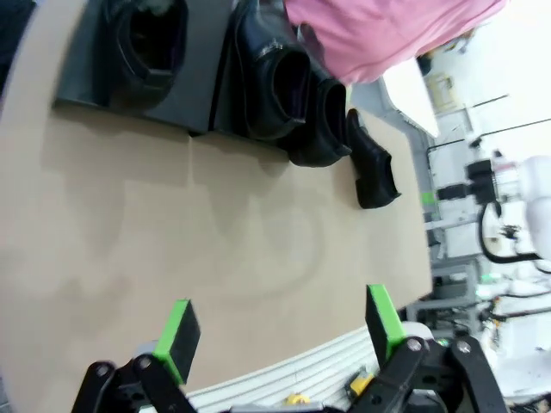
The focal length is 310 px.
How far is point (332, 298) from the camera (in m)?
0.632
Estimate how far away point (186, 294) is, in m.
0.416
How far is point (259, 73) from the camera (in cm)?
40.0
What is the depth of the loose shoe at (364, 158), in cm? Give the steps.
Real size: about 9.6 cm
Edge pixels: (352, 161), (389, 153)
Size in the image = sqrt((389 - 352)^2 + (161 - 153)^2) = 38 px
Distance from the camera = focal length * real size / size in the image = 310 * 9.6 / 38 = 78.3 cm
